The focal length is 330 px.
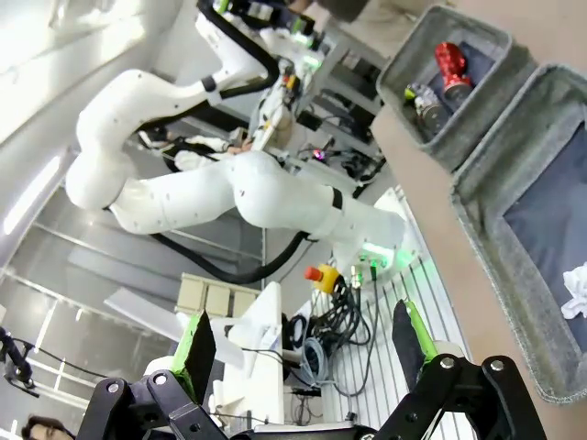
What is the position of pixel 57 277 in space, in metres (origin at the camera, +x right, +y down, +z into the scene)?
(-1.993, 0.429, 2.363)

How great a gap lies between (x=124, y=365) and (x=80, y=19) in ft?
9.271

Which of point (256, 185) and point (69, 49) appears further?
point (69, 49)

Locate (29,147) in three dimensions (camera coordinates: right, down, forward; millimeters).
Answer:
(-2126, -651, 2089)

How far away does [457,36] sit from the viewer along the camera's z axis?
0.516 meters

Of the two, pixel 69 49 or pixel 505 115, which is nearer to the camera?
pixel 505 115

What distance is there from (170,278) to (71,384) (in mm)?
1335

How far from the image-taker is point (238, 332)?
1.107 meters

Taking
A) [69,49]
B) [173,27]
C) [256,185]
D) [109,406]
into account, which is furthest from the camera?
[173,27]

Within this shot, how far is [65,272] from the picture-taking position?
243.2 cm

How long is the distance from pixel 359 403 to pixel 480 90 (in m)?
0.656

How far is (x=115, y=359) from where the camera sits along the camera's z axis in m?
2.286

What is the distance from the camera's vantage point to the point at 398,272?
713 millimetres

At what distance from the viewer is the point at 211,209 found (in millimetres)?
655

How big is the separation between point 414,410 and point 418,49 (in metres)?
0.662

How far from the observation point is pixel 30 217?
2.364 metres

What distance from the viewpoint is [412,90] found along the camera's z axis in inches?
21.92

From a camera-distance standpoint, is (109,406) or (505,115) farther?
(505,115)

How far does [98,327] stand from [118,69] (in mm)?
3056

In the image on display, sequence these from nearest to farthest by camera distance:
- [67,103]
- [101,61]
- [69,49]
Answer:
[69,49] < [67,103] < [101,61]

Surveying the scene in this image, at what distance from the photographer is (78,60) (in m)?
2.307

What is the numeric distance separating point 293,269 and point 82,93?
2.769 meters

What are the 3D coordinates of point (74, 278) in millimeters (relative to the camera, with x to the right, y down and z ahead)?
(-1859, 440, 2458)
